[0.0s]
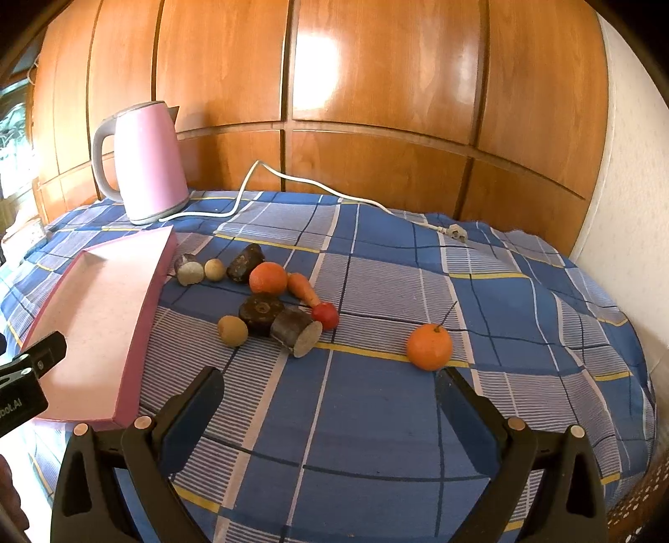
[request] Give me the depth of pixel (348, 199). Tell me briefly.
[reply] Pixel (348, 199) lies at roughly 46.6 cm from the camera.
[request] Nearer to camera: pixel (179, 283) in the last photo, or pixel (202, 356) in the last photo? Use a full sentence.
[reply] Of pixel (179, 283) in the last photo and pixel (202, 356) in the last photo, the lower depth value goes to pixel (202, 356) in the last photo.
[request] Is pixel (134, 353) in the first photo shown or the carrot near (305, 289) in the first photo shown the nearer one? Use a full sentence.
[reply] In the depth comparison of pixel (134, 353) in the first photo shown and the carrot near (305, 289) in the first photo shown, the closer one is pixel (134, 353) in the first photo shown.
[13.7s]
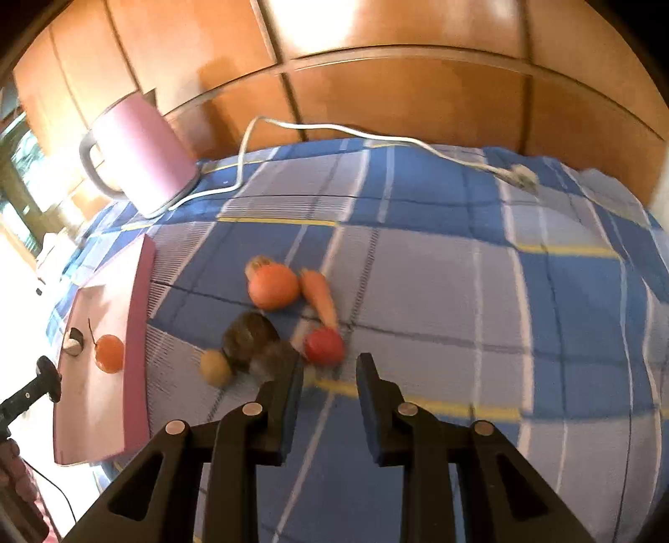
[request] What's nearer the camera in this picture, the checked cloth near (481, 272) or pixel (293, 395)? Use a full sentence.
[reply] Measured from the camera, the closer of the checked cloth near (481, 272) and pixel (293, 395) is pixel (293, 395).
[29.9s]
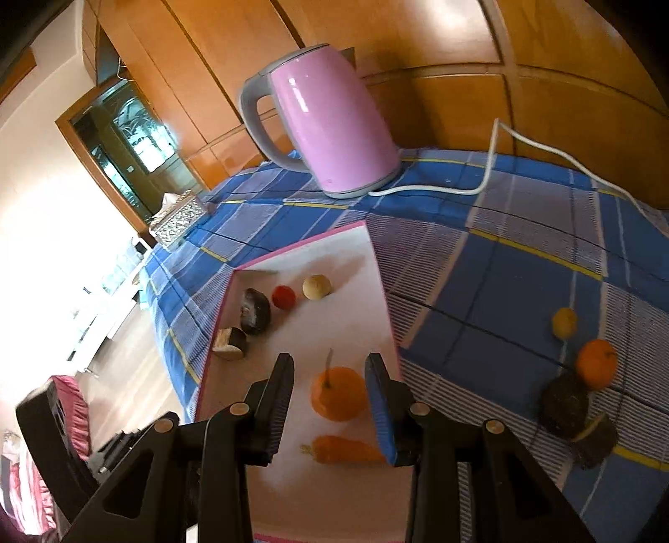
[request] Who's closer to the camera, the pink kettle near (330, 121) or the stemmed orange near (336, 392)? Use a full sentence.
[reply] The nearer to the camera, of the pink kettle near (330, 121) and the stemmed orange near (336, 392), is the stemmed orange.
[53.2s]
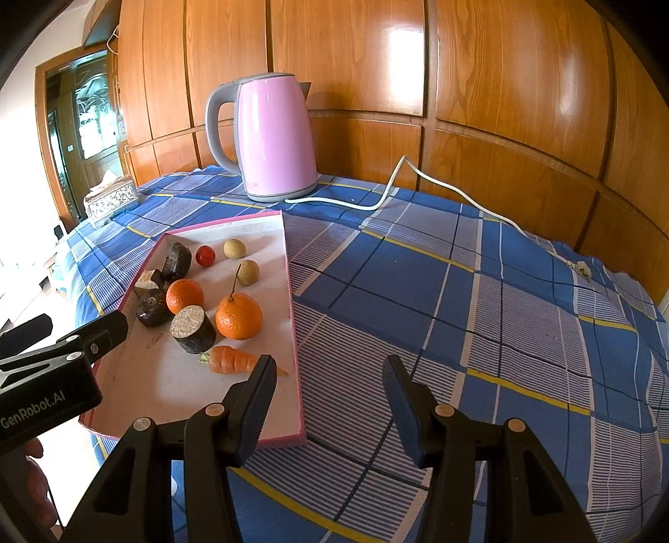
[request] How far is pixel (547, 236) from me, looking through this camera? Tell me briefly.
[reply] Pixel (547, 236) appears at a camera distance of 38.1 cm.
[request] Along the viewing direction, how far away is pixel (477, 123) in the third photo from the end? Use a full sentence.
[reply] The camera is separated from pixel (477, 123) in the third photo from the end by 28.9 cm.
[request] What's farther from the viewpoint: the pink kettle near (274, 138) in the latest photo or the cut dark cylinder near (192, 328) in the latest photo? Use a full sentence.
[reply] Looking at the pink kettle near (274, 138) in the latest photo and the cut dark cylinder near (192, 328) in the latest photo, the one further back is the pink kettle.
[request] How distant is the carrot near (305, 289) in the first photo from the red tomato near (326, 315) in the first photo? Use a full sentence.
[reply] The carrot near (305, 289) in the first photo lies at a distance from the red tomato near (326, 315) in the first photo of about 4.7 cm.
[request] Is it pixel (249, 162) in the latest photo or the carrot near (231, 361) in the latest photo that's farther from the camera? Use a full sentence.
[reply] Of pixel (249, 162) in the latest photo and the carrot near (231, 361) in the latest photo, the more remote from the camera is pixel (249, 162) in the latest photo.
